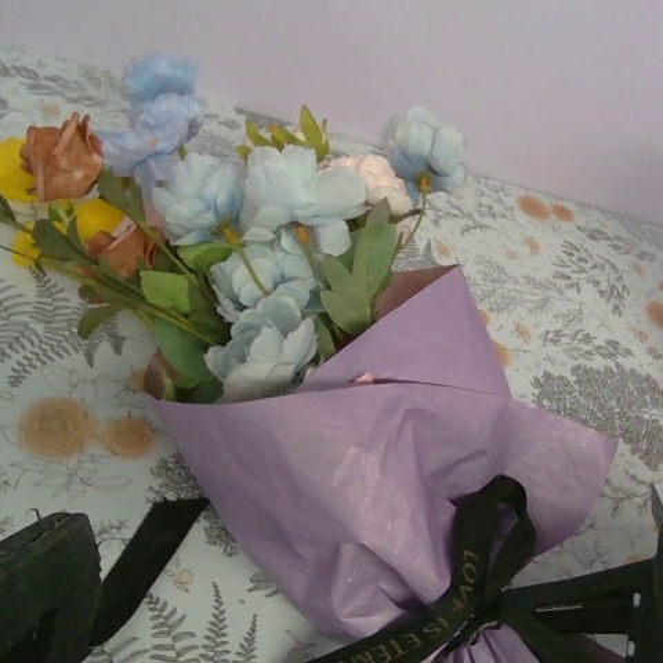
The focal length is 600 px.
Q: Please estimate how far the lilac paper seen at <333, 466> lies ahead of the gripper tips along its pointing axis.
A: About 14.7 centimeters, forward only.
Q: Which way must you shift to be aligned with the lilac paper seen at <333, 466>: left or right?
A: I'd say left.
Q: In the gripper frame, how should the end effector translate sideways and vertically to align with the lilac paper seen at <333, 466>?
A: Go 1.9 centimeters left and 9.9 centimeters down.
